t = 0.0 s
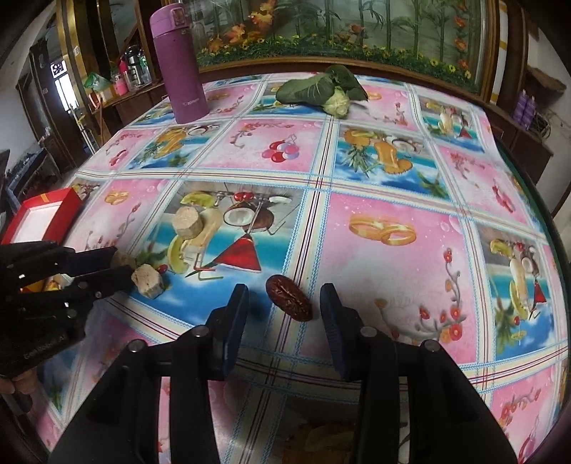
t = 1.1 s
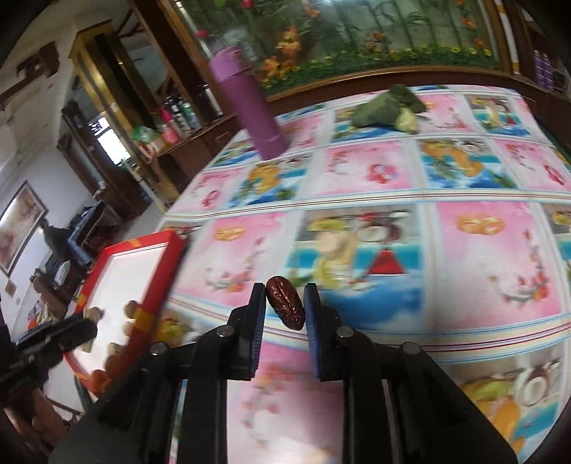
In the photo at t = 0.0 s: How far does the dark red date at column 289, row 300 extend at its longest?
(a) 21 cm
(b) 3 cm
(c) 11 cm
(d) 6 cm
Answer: b
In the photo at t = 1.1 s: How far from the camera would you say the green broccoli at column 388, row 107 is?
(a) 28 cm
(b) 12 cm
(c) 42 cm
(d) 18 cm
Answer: a
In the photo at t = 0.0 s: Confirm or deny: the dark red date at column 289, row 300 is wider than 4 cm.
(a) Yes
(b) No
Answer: b
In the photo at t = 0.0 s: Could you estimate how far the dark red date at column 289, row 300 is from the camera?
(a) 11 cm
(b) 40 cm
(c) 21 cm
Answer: a
